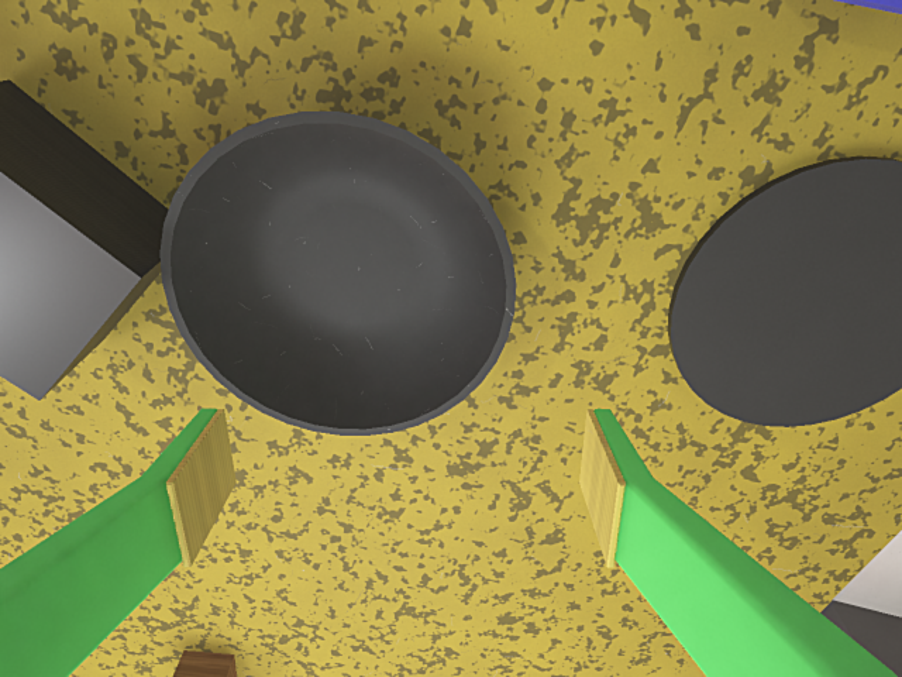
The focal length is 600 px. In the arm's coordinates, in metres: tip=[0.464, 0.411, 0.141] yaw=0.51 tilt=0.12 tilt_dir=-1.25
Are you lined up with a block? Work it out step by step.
Block: pixel (65, 244)
Where the gripper would land: (425, 304)
Offset right in the image: about -0.096 m
Offset up in the image: about 0.034 m
Image right, in the arm's axes = (cos(yaw), sin(yaw)) = (cos(0.51), sin(0.51)) = (0.873, 0.488)
Image up, in the arm's axes = (-sin(yaw), cos(yaw)) = (-0.488, 0.873)
Move = offset right * image right + offset up * image up = -0.096 * (0.873, 0.488) + 0.034 * (-0.488, 0.873) = (-0.100, -0.017) m
Goal = tip + move = (0.464, 0.411) + (-0.100, -0.017) = (0.364, 0.394) m
Length of the move = sqrt((-0.100)^2 + (-0.017)^2) = 0.101 m
Lined up (within 0.02 m)? 0.101 >= 0.02, so no
